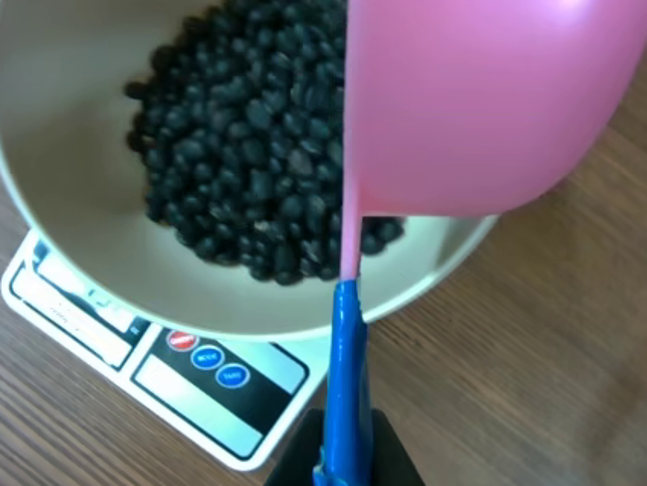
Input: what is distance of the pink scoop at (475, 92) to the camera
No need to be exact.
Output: 8 centimetres
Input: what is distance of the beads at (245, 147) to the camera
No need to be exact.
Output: 19 centimetres
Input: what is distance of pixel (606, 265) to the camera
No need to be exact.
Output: 24 centimetres
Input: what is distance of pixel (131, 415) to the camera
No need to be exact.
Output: 25 centimetres
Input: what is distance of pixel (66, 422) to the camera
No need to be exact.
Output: 25 centimetres
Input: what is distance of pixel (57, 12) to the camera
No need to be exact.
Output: 17 centimetres
